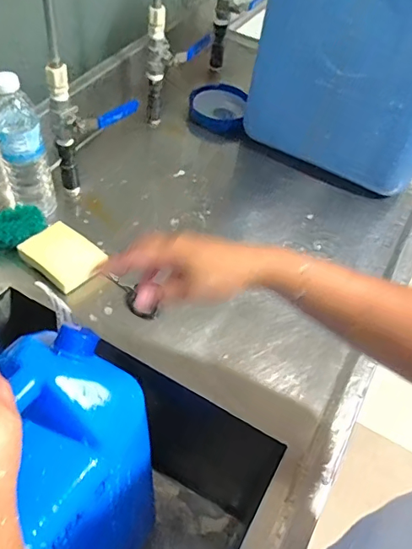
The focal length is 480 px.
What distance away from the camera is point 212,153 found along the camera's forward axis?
0.91m

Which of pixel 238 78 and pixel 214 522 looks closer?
pixel 214 522

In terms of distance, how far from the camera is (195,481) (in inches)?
32.57

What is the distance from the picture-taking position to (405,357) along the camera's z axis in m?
0.42

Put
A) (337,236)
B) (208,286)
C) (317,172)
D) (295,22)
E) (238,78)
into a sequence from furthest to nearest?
(238,78) > (317,172) > (337,236) > (295,22) > (208,286)

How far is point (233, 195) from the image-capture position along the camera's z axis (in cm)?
81.3

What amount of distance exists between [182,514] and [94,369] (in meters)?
0.50

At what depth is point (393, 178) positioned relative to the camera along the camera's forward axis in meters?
0.84

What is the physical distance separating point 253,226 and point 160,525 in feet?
1.75

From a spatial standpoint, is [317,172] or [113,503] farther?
[317,172]

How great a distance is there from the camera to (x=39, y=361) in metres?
0.43

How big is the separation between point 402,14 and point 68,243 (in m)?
0.54

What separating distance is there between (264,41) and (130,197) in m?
0.32

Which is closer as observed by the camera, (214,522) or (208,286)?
(208,286)

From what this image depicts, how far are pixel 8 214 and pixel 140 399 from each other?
37.8 cm

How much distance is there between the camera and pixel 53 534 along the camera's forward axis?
1.295ft

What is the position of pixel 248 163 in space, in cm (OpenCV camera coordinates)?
(7.5, -19.6, 86.6)

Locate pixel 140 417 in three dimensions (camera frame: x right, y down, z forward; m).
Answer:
(-0.065, 0.142, 0.467)

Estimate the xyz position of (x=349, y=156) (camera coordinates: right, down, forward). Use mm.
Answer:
(242, -198, 830)

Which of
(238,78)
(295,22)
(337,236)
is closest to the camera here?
(295,22)

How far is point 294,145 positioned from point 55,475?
26.48 inches

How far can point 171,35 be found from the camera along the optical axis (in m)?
1.04

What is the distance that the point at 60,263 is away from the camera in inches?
25.87
